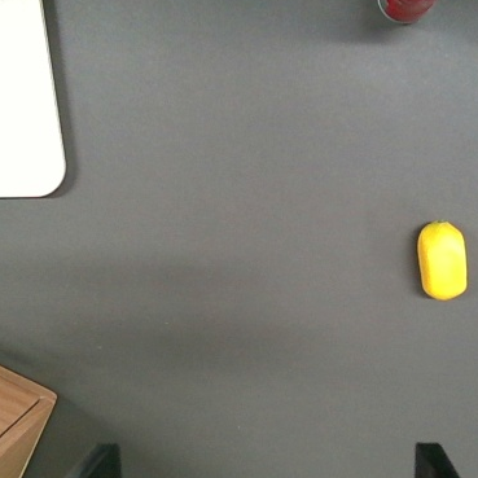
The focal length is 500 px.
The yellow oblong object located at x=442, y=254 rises 4 cm from the table.
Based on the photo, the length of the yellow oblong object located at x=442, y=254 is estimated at 8 cm.
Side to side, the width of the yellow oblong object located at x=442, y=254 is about 4 cm.
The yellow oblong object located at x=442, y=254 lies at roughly 49 cm from the camera.
